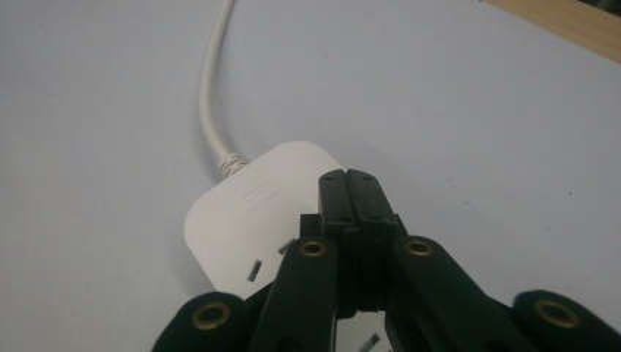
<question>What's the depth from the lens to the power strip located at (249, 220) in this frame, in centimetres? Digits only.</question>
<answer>12.4</answer>
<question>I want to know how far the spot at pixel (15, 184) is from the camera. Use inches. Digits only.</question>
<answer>6.6</answer>
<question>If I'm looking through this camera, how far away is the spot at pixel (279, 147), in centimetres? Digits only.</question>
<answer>14.2</answer>
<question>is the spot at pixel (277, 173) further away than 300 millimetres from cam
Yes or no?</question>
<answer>No</answer>
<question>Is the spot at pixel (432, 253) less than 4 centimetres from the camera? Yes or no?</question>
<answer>No</answer>
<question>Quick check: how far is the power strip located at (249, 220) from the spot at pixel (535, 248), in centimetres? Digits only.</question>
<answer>13.4</answer>
